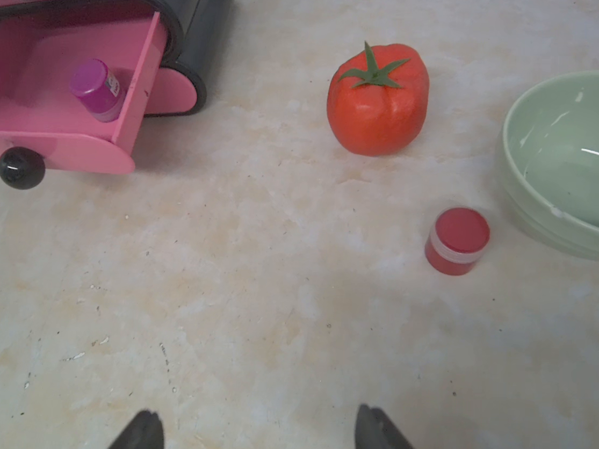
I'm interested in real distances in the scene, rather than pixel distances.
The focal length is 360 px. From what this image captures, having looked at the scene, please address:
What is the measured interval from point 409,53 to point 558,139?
0.113 meters

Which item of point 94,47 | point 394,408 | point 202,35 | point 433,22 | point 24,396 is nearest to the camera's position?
point 394,408

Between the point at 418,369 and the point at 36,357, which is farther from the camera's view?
the point at 36,357

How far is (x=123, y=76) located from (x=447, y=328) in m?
0.296

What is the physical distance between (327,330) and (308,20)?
0.317 m

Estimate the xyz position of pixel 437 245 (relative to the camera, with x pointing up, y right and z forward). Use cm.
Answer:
(-1.2, 8.6, 24.1)

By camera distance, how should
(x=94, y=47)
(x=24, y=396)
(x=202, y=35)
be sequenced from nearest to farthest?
(x=24, y=396), (x=94, y=47), (x=202, y=35)

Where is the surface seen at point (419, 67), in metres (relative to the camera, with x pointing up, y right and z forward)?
(0.106, 0.085, 0.266)

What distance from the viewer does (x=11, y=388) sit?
9.91 inches

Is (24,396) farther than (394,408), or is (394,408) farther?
(24,396)

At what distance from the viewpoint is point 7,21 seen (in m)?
0.292

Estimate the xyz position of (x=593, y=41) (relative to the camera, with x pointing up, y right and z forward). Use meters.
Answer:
(0.149, 0.251, 0.337)

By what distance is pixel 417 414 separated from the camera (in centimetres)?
22.5

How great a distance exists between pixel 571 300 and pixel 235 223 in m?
0.230

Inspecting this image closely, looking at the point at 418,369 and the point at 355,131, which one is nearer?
the point at 418,369

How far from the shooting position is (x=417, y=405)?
0.226 m

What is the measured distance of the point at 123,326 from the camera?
10.41 inches

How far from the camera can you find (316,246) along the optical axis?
278 mm

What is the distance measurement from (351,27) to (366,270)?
25.7cm

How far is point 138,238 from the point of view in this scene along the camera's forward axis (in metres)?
0.297

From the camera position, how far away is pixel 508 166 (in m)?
0.220

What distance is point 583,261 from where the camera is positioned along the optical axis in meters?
0.255

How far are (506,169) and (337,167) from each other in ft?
0.404
